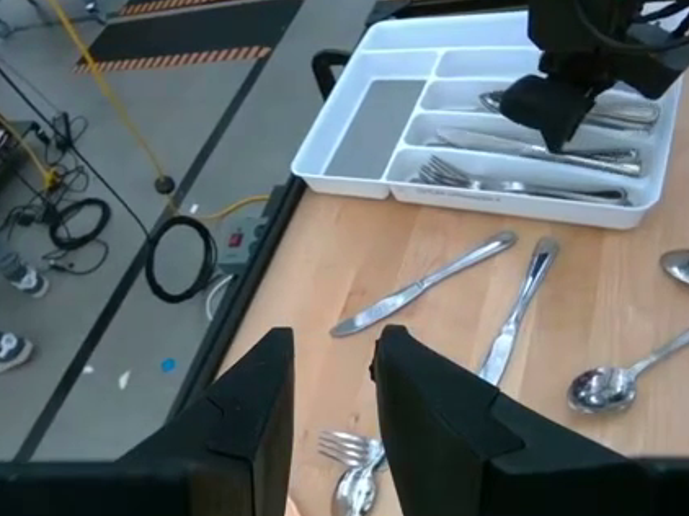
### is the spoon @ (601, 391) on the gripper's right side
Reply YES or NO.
YES

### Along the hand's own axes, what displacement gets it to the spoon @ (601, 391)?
right: 0.238 metres, down: 0.182 metres and forward: 0.264 metres

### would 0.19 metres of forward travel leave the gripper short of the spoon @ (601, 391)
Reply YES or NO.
YES

